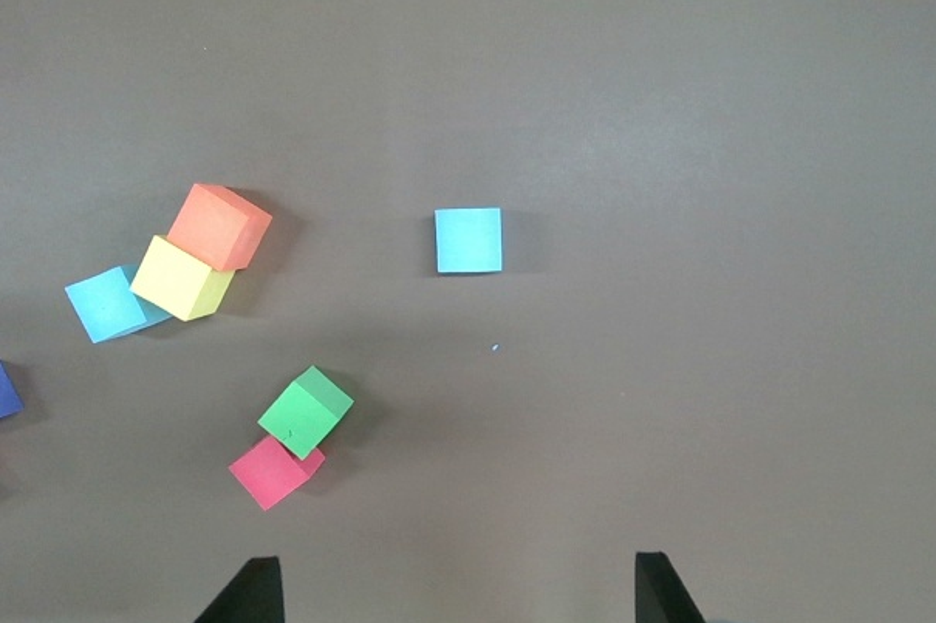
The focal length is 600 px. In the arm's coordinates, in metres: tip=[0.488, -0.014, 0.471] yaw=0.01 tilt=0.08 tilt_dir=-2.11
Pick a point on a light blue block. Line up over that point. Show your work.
Light blue block: pixel (469, 232)
Spot straight below the gripper: (502, 320)
Offset right in the picture ≈ -0.028 m
Offset up in the picture ≈ 0.091 m
Picture right, in the arm's axes = (cos(yaw), sin(yaw)) = (cos(0.01), sin(0.01)) = (1.000, 0.010)
Picture up, in the arm's axes = (-sin(yaw), cos(yaw)) = (-0.010, 1.000)
Move = offset right × picture right + offset up × picture up = -0.028 × (1.000, 0.010) + 0.091 × (-0.010, 1.000) = (-0.029, 0.091) m
New position = tip + move = (0.488, -0.014) + (-0.029, 0.091) = (0.459, 0.077) m
Distance to move = √((-0.029)² + 0.091²) = 0.096 m
Lined up before moving (within 0.02 m)? 0.096 ≥ 0.02, so no
